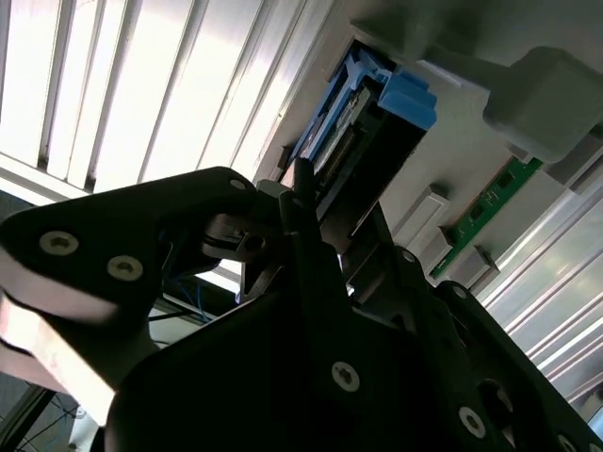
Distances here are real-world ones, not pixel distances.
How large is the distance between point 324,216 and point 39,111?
0.860 ft

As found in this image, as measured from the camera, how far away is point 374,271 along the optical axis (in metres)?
0.124

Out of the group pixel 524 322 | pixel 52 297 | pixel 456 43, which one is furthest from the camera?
pixel 524 322

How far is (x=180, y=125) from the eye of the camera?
27.7 centimetres

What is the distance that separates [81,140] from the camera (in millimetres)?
288

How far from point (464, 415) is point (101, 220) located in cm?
8.2

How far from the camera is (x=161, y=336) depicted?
4.461 feet

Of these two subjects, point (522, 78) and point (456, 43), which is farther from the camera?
point (456, 43)

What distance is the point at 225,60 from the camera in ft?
0.826

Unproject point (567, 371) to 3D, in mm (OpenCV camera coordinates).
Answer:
(268, 148, 370)

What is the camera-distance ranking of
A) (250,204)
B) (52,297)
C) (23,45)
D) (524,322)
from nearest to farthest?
(52,297) → (250,204) → (23,45) → (524,322)

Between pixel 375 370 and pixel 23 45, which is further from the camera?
pixel 23 45

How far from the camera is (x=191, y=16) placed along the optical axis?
0.239m

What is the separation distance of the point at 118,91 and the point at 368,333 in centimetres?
26.4

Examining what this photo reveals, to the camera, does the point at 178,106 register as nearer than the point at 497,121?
No

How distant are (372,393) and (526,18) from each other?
0.812 ft

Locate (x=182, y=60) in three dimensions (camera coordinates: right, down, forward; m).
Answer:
(-0.081, -0.112, 0.254)

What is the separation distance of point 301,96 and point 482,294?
23.3 cm

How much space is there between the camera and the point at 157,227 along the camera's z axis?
8.5cm

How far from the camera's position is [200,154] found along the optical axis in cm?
28.8

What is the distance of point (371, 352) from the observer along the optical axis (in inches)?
3.11

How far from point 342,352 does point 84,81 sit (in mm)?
284

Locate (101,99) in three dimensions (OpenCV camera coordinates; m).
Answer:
(-0.146, -0.092, 0.271)
